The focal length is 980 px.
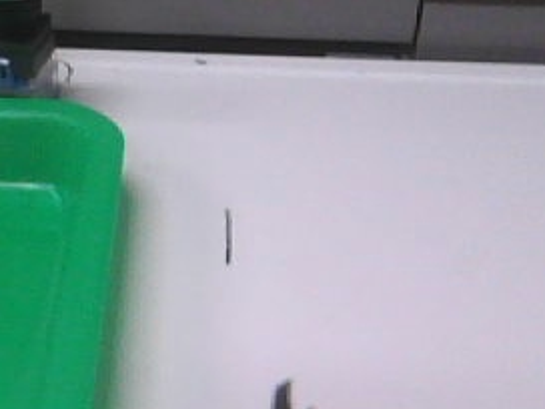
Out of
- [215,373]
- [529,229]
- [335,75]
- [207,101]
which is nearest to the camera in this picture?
[215,373]

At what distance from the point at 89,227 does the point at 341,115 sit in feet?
0.581

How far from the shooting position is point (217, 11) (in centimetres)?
52.3

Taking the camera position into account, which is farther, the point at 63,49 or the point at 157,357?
the point at 63,49

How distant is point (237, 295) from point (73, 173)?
3.47 inches

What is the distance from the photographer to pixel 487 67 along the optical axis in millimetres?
534

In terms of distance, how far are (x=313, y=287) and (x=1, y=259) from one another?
11.7cm

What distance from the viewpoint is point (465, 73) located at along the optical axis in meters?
0.527

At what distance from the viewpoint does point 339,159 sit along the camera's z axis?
0.446 meters

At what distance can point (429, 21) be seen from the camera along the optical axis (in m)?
0.534

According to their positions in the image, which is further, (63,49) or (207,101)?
(63,49)

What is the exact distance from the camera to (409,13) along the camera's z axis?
1.739ft

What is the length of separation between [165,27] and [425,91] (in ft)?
0.464

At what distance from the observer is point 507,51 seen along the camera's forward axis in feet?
1.795

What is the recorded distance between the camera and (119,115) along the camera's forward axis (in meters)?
0.465

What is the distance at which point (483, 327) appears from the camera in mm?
355

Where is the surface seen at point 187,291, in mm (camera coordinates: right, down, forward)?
(-31, 32, 361)

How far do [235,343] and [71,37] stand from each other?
251 millimetres

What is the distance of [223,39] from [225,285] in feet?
0.675

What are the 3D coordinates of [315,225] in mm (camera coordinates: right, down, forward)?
(18, 9, 402)

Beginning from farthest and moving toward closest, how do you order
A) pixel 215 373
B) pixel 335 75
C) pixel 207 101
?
1. pixel 335 75
2. pixel 207 101
3. pixel 215 373

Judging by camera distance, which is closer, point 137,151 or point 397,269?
point 397,269

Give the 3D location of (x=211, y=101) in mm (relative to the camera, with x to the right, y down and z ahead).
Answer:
(-30, -50, 482)
